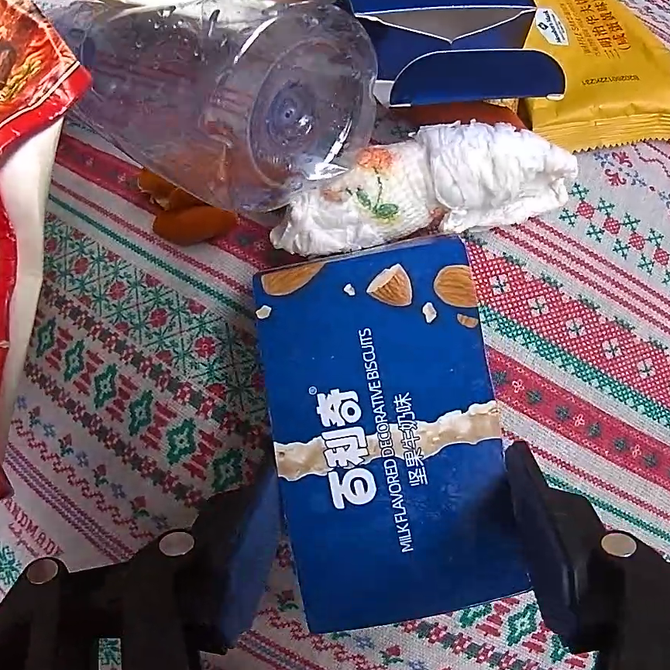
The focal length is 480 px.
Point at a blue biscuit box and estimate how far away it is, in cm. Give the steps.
Pixel: (382, 401)
Opposite edges: (276, 456), (498, 413)
Apparent size = √((498 − 276)² + (456 − 413)²) = 226 px
Real size ≈ 5.4 cm
Depth = focal length × real size / apparent size = 480 × 5.4 / 226 = 11.5 cm
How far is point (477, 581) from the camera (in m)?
0.10
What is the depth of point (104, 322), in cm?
14.7
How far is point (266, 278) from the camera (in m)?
0.12
